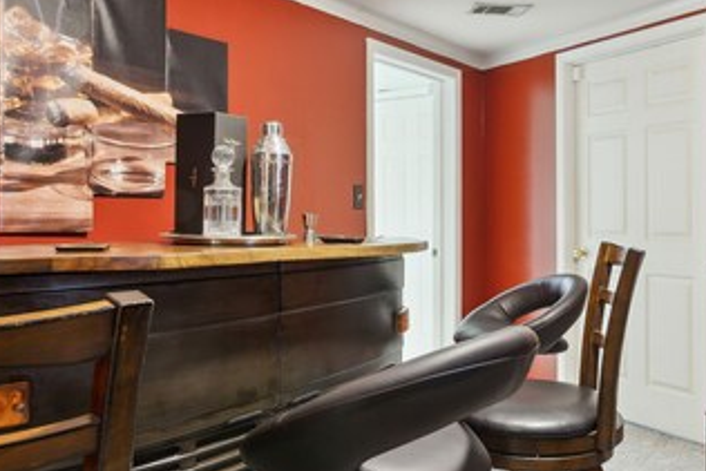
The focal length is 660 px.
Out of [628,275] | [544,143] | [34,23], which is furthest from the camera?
[544,143]

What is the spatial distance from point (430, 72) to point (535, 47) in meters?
0.73

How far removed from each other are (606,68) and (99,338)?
391 centimetres

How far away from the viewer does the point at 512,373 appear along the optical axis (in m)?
0.88

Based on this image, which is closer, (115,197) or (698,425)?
(115,197)

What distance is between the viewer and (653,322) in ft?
12.2

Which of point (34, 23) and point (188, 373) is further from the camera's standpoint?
point (34, 23)

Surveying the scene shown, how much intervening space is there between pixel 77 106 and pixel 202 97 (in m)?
0.58

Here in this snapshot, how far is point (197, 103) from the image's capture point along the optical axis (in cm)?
289

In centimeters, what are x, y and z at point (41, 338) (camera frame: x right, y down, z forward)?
(-31, 10, 68)

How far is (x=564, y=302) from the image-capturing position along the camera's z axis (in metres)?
1.87

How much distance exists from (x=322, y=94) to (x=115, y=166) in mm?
1303

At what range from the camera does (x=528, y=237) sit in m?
4.47

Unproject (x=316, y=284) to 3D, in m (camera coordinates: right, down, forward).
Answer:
(-0.09, 0.12, 1.67)

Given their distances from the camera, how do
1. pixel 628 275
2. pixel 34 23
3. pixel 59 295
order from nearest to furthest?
pixel 59 295
pixel 628 275
pixel 34 23

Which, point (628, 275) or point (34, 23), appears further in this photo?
point (34, 23)

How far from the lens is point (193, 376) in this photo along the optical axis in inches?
55.0

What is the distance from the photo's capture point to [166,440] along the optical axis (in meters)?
1.36

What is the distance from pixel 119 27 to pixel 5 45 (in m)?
0.46

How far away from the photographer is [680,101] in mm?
3510

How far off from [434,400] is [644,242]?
3.34m

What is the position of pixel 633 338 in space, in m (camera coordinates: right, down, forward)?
(1.68, 0.61, 3.84)

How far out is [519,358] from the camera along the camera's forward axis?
2.82 feet
